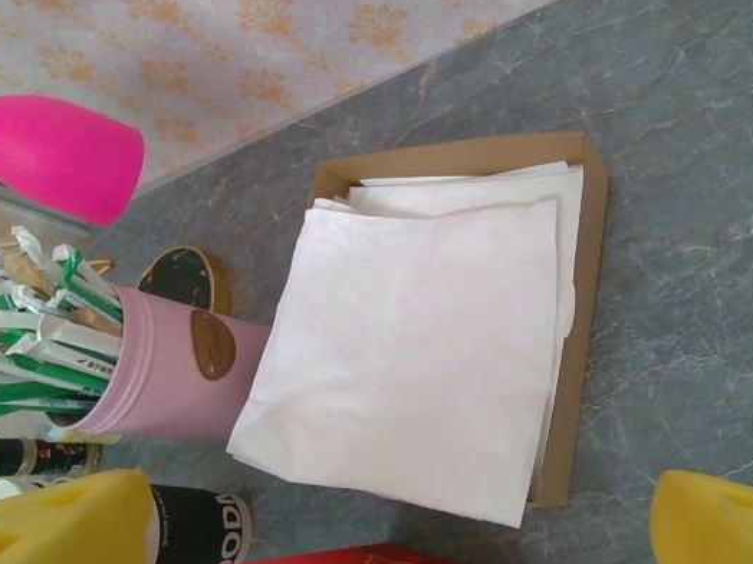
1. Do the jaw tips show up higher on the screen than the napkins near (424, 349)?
no
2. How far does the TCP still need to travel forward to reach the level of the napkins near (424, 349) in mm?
245 millimeters
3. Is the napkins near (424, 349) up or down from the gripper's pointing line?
down
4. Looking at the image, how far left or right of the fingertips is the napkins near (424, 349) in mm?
15 millimeters right
